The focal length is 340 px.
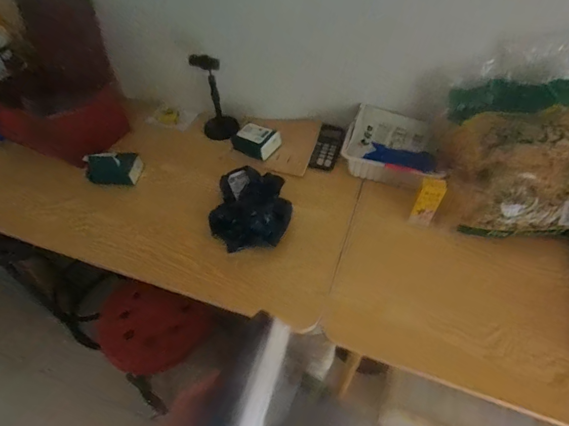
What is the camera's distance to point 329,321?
0.677m

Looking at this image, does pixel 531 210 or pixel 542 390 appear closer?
pixel 542 390

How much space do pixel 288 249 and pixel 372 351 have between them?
0.269 meters

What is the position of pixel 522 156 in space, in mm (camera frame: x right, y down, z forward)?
(477, -113, 677)

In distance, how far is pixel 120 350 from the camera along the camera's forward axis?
3.157 ft

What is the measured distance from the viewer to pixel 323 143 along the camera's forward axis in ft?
3.179

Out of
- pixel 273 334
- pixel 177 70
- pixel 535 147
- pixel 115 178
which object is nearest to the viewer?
pixel 273 334

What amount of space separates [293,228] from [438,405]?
663 millimetres

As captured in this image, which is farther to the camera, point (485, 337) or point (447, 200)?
point (447, 200)

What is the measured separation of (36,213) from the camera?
94.5cm

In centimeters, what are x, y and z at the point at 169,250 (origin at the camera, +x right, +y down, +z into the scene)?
(-24.7, 8.2, 73.2)

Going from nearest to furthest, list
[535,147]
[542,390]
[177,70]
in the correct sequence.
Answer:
[542,390] → [535,147] → [177,70]

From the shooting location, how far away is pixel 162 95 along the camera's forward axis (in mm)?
1065

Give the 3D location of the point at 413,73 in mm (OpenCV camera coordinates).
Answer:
(325, -349, 852)

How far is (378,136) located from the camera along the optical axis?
90.9 centimetres

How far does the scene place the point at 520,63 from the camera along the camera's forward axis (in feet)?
2.265

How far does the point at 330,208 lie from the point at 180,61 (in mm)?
626

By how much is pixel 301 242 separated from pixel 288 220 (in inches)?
2.32

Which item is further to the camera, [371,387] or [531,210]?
[371,387]

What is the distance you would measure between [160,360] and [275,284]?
1.554ft

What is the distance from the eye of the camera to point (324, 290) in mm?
711

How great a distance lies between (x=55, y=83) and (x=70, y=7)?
291mm

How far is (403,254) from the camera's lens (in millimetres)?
750
